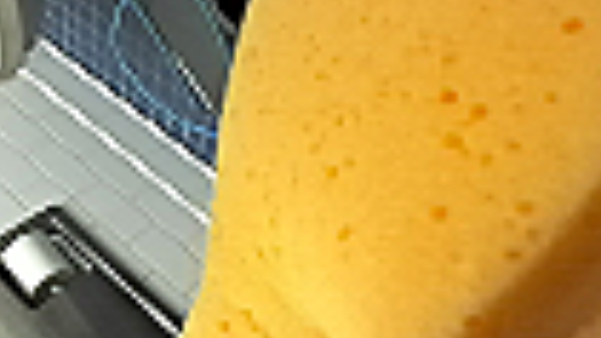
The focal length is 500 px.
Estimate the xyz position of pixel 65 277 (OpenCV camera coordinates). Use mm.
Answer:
(-437, 203, 942)

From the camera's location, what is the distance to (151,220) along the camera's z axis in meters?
1.061

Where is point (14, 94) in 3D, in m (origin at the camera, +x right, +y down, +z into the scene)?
(-0.673, -0.176, 1.176)

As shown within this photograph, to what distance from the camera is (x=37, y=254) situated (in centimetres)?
93.6

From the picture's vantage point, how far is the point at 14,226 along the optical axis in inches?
38.36

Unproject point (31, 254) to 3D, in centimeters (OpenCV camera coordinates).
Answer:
(-49.7, 15.9, 93.3)

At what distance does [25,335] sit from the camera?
0.893 metres

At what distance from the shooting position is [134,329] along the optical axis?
3.075 feet

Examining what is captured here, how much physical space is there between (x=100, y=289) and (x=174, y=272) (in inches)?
5.51

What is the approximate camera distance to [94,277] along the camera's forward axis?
97.4 cm

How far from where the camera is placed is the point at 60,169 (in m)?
1.086

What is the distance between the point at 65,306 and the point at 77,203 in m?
0.216

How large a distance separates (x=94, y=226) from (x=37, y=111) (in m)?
0.345

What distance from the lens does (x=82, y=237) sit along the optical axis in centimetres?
100.4

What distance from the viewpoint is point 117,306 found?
953 millimetres

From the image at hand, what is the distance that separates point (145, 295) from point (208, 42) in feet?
1.986
